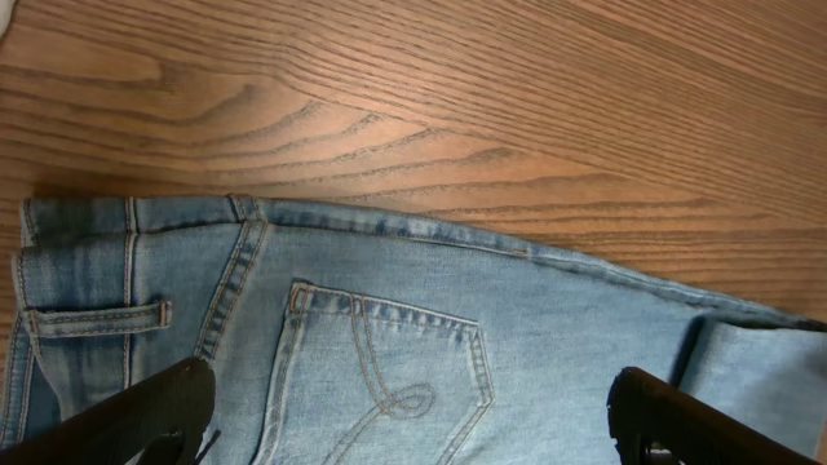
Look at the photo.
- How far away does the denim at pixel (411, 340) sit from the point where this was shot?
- about 25 centimeters
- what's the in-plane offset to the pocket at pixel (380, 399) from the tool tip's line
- left by 2 centimeters, down by 12 centimeters
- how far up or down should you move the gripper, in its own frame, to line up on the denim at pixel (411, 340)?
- down by 9 centimeters
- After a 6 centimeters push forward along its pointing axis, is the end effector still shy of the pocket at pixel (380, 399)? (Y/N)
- Y
